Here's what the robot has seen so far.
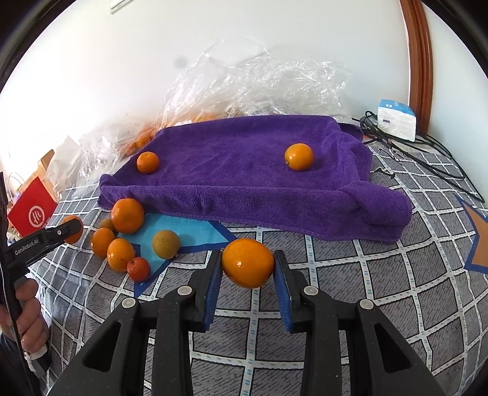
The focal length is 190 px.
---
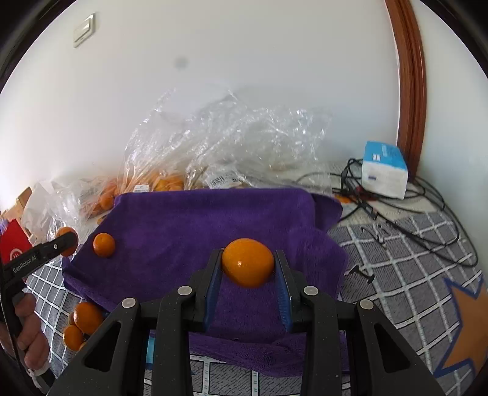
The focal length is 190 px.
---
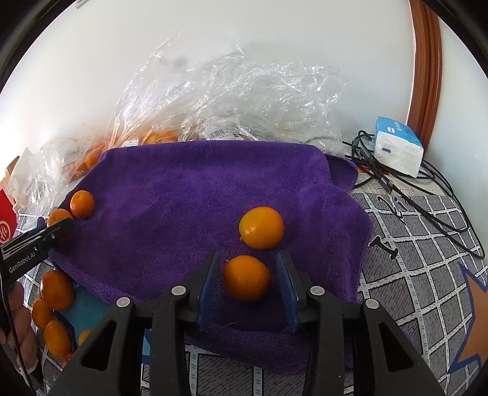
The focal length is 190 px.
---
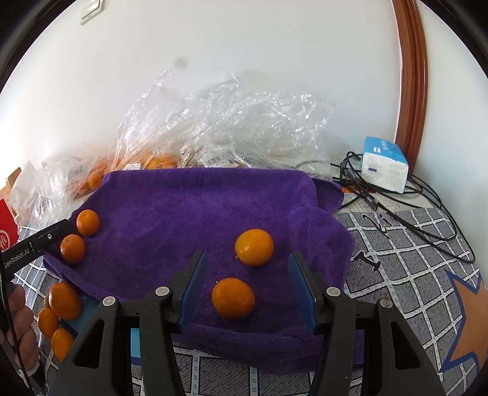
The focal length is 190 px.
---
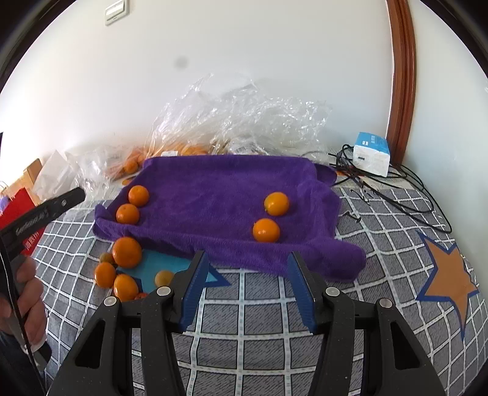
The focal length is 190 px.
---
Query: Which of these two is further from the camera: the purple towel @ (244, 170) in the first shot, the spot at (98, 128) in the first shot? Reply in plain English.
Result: Looking at the purple towel @ (244, 170) in the first shot and the spot at (98, 128) in the first shot, the one further back is the spot at (98, 128) in the first shot.
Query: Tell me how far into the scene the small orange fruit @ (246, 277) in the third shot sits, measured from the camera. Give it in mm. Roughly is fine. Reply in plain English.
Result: Measured from the camera, the small orange fruit @ (246, 277) in the third shot is 96 mm away.
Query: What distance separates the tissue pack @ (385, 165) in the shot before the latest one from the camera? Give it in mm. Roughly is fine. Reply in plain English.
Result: The tissue pack @ (385, 165) in the shot before the latest one lies at roughly 247 mm from the camera.
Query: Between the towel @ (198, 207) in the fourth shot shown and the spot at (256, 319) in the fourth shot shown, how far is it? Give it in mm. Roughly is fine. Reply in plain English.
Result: The distance separating the spot at (256, 319) in the fourth shot shown and the towel @ (198, 207) in the fourth shot shown is roughly 161 mm.
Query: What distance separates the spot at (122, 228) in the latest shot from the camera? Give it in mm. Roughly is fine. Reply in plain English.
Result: Relative to the camera, the spot at (122, 228) in the latest shot sits at a depth of 218 mm.
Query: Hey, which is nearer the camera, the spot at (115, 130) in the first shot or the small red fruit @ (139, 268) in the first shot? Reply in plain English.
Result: Of the small red fruit @ (139, 268) in the first shot and the spot at (115, 130) in the first shot, the one nearer the lens is the small red fruit @ (139, 268) in the first shot.
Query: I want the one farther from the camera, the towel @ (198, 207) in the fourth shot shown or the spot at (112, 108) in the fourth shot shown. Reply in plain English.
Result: Ranking the towel @ (198, 207) in the fourth shot shown and the spot at (112, 108) in the fourth shot shown by depth, the farther comes out as the spot at (112, 108) in the fourth shot shown.
